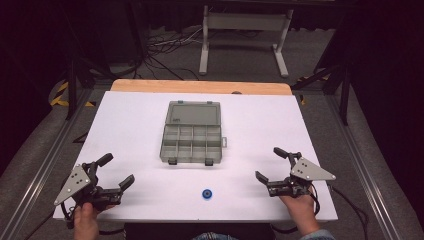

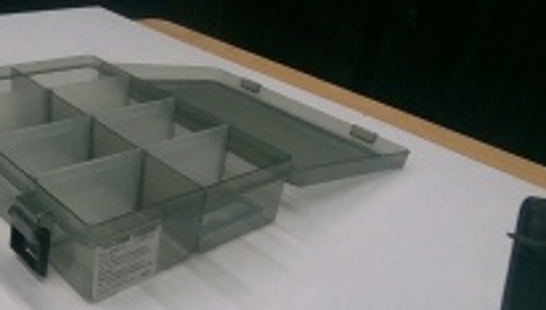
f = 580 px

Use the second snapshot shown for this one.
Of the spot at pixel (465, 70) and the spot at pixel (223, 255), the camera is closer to the spot at pixel (223, 255).
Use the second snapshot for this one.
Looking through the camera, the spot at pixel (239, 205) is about 29.1 cm away.
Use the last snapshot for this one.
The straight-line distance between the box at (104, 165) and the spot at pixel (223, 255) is 7.6 cm.
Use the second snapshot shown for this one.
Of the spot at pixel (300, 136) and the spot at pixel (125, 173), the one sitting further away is the spot at pixel (300, 136).
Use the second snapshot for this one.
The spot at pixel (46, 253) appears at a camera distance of 23.9 cm.
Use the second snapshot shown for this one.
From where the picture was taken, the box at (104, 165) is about 27.5 cm away.
